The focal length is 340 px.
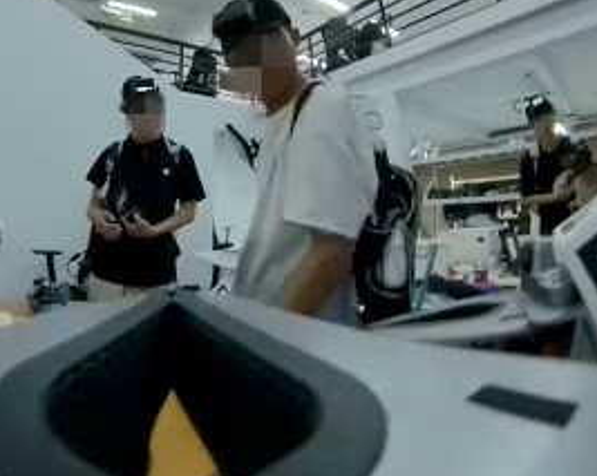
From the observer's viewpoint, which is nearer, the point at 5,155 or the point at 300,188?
the point at 300,188

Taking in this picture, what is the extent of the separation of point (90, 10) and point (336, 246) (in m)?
8.135

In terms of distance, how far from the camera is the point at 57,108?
204.2 centimetres

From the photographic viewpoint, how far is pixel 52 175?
208.7cm

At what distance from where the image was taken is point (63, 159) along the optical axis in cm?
214.9

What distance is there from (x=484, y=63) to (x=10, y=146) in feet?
13.946

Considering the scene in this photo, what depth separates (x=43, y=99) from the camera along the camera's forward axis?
1.942 m

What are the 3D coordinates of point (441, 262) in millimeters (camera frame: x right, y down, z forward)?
(577, 114, 1456)

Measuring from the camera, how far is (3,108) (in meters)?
1.700

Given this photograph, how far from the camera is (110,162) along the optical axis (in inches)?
48.31

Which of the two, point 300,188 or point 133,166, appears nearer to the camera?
point 300,188

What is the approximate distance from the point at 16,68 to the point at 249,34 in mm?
2439

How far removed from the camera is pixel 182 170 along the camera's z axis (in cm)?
133.2

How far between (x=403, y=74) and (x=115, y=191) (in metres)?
3.585

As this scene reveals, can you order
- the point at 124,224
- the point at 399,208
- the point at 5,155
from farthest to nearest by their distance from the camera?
the point at 5,155 > the point at 124,224 > the point at 399,208

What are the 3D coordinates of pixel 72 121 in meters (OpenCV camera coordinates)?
(-1.777, -0.863, 2.164)

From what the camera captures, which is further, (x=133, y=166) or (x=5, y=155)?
(x=5, y=155)

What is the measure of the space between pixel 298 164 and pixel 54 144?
241.7 cm

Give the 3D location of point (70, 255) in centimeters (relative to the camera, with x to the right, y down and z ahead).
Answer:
(-170.1, 23.6, 225.7)

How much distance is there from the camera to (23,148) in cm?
187.0

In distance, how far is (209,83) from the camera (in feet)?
17.095

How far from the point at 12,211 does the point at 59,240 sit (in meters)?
0.431

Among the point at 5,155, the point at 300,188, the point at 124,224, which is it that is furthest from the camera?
the point at 5,155
